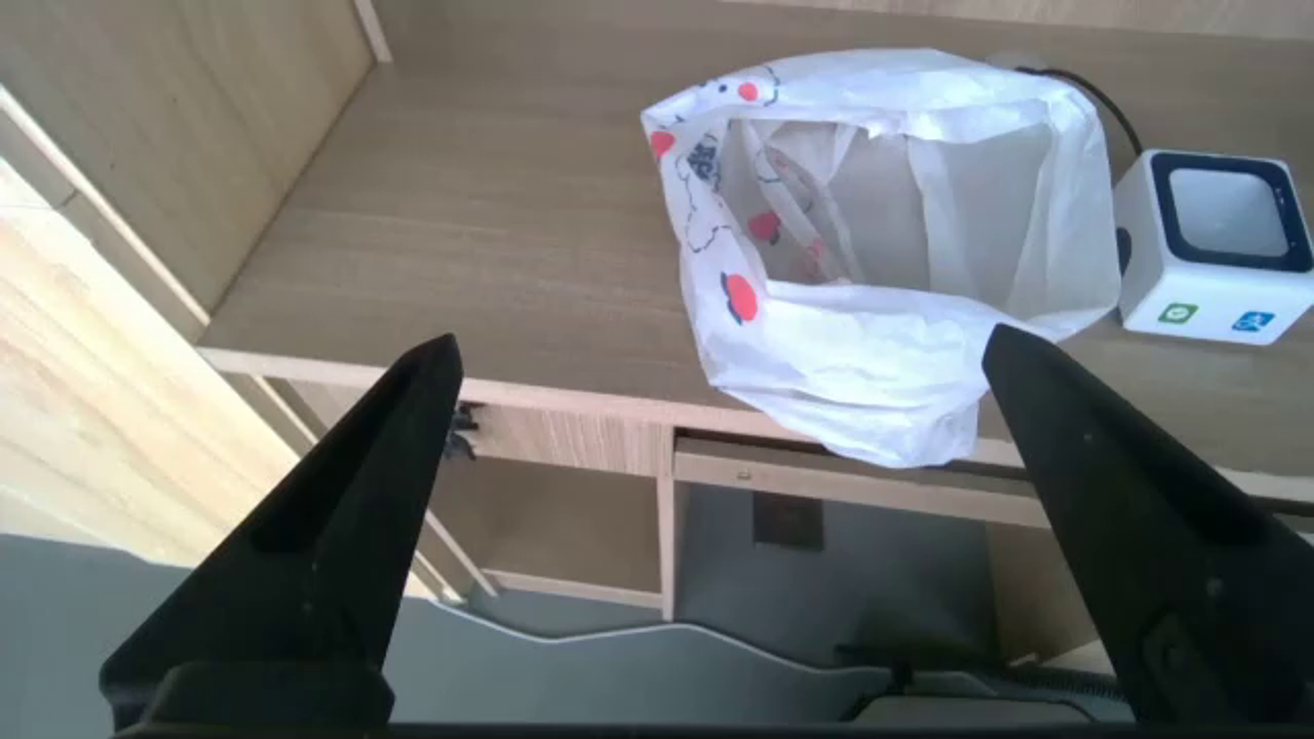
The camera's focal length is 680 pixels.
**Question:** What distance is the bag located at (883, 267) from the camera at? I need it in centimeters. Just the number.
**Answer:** 47.7

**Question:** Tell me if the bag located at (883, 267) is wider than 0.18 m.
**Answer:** Yes

